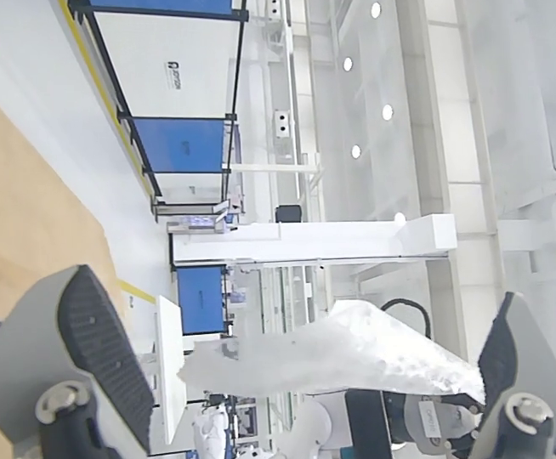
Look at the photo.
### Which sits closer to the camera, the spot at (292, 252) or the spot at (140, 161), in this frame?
The spot at (140, 161).

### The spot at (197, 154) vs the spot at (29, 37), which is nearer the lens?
The spot at (29, 37).

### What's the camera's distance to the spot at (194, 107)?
406 cm.

